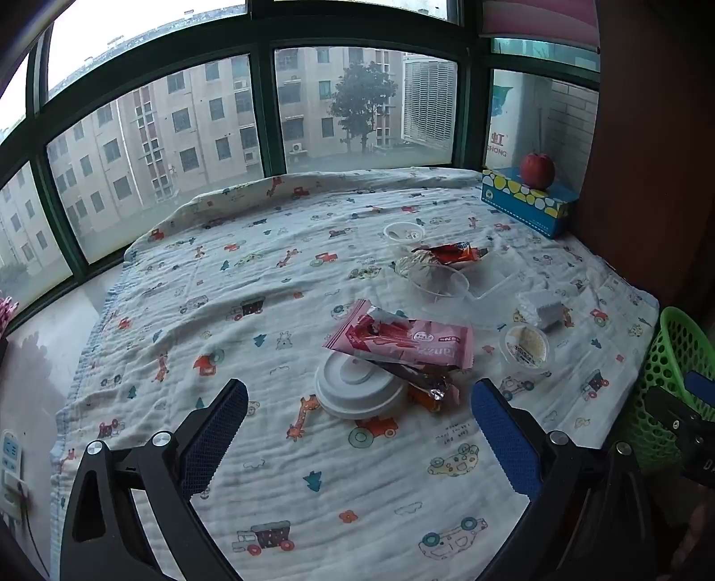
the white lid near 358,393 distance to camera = 22.9cm.
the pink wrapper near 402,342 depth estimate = 24.7cm.
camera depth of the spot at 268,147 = 54.1cm.
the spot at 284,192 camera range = 60.8cm.
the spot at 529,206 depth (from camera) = 48.7cm.
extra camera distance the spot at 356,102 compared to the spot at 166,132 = 15.5cm.
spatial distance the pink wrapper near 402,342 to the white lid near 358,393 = 6.2cm.
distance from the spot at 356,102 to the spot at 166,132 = 48.6cm.
